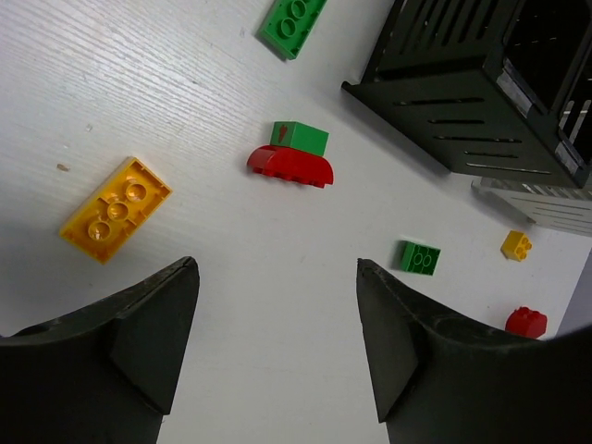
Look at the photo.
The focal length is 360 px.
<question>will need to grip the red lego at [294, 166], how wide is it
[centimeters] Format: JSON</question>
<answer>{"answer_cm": 2.3}</answer>
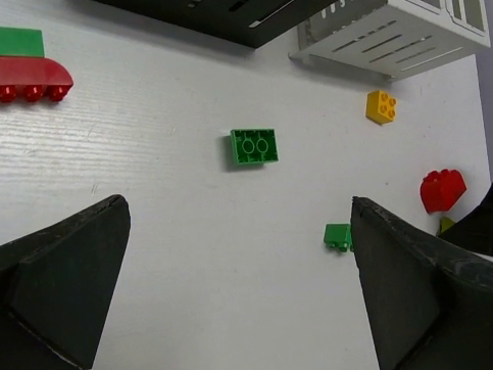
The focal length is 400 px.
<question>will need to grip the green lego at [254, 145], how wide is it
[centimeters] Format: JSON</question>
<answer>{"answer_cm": 3.3}</answer>
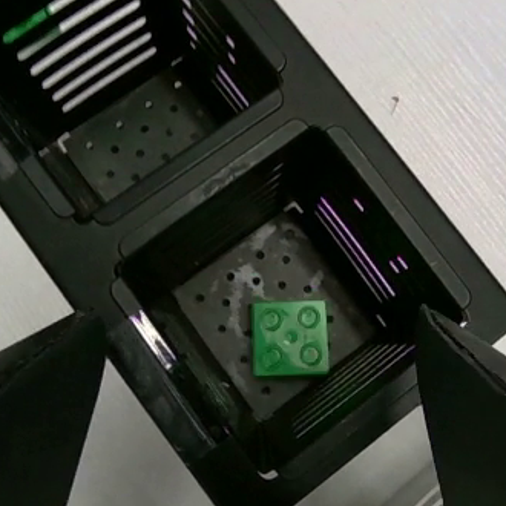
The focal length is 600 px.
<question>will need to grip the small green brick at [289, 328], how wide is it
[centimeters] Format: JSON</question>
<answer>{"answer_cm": 3.4}</answer>
